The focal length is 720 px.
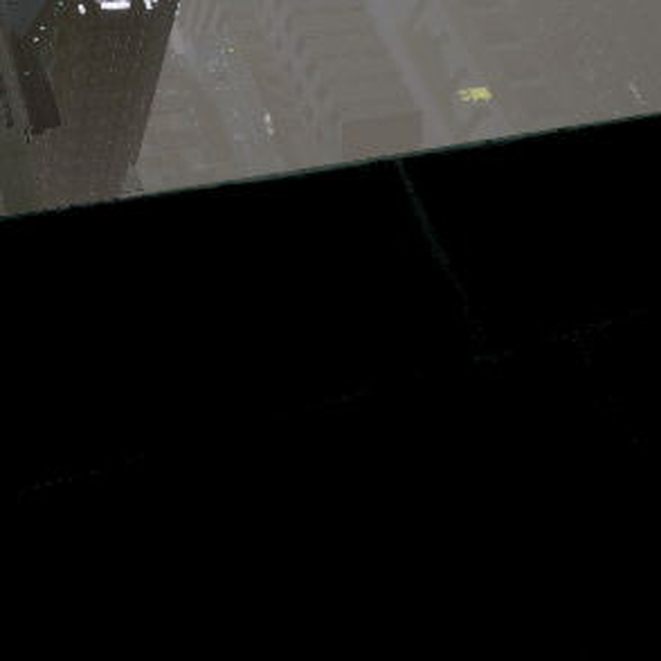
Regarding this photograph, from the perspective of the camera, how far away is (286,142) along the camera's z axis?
71039 millimetres

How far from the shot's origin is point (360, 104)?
6862 centimetres

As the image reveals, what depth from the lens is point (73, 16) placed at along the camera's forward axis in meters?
18.5

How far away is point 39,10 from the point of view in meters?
16.9

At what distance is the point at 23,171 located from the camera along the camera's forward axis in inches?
580

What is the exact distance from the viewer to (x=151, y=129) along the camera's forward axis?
210 feet

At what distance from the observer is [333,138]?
6848 cm
